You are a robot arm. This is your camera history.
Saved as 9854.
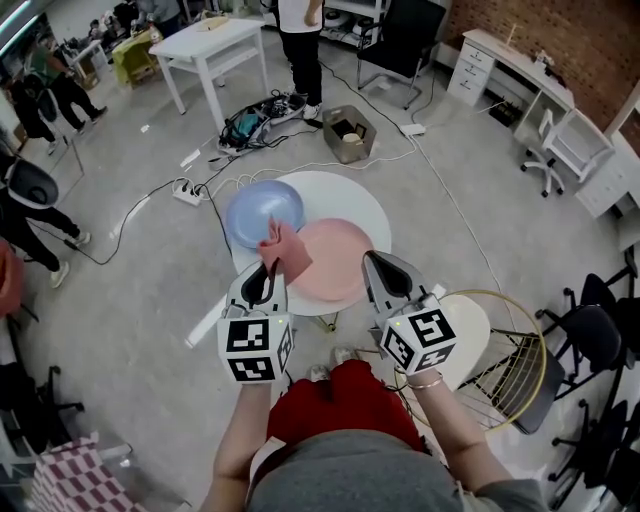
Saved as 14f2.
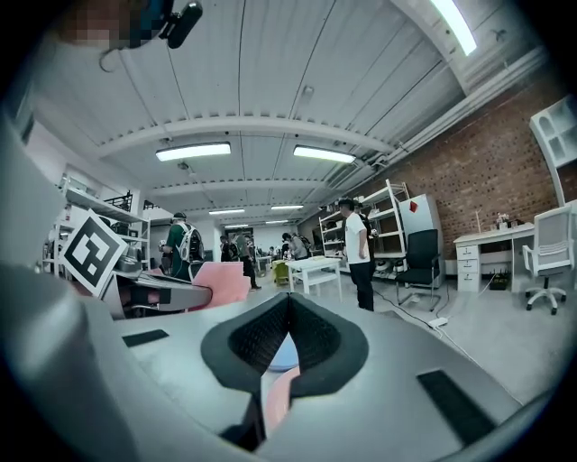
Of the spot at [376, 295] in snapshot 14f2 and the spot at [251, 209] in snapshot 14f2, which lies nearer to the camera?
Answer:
the spot at [376, 295] in snapshot 14f2
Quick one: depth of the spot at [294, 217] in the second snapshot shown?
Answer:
roughly 5.52 meters
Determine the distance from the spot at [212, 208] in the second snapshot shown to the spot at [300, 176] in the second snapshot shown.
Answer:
roughly 3.63 meters
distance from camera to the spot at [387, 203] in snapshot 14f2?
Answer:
roughly 2.76 meters
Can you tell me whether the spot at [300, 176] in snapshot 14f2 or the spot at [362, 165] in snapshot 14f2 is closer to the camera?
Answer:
the spot at [362, 165] in snapshot 14f2
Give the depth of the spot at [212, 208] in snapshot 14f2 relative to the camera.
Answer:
roughly 4.89 meters
